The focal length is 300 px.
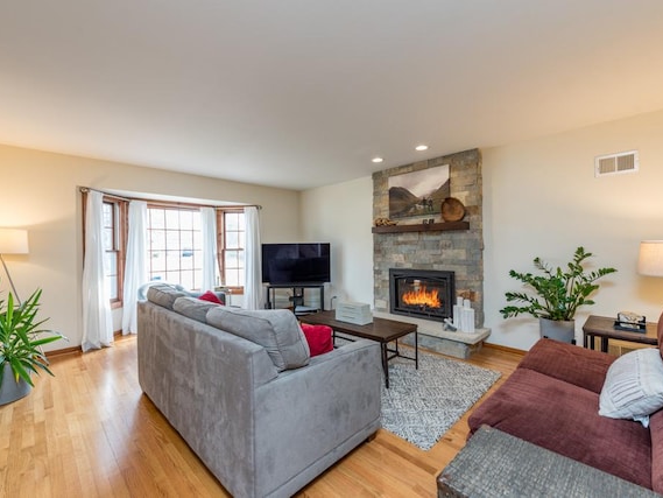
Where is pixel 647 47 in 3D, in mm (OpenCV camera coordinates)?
(1871, -1194, 1773)

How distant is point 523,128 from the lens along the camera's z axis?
301cm

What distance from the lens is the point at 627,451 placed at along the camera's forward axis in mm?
1129

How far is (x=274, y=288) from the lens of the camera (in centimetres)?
521

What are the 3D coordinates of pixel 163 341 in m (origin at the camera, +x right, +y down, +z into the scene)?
(-1.18, 0.65, 2.11)

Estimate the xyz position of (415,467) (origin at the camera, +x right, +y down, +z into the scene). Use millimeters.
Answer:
(492, 1281, 1764)

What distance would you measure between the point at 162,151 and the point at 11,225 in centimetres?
178

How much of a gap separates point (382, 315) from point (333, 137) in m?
2.50

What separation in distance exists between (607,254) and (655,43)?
1.90 meters

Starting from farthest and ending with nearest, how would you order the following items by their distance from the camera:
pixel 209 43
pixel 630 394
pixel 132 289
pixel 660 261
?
pixel 132 289 → pixel 660 261 → pixel 209 43 → pixel 630 394

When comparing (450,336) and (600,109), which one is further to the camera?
(450,336)

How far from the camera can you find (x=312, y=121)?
275 centimetres

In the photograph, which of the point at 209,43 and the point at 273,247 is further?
the point at 273,247

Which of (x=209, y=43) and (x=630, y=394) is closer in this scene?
(x=630, y=394)

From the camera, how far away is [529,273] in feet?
10.9

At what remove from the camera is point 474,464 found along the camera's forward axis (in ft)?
2.89

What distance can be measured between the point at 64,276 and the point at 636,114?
6255 mm

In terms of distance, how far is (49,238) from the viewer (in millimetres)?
3522

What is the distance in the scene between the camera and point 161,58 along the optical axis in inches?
71.9

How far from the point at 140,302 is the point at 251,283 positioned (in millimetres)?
2704

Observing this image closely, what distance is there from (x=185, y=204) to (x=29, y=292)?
89.0 inches

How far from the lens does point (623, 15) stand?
60.1 inches

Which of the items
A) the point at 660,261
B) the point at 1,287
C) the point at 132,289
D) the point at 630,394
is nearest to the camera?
the point at 630,394
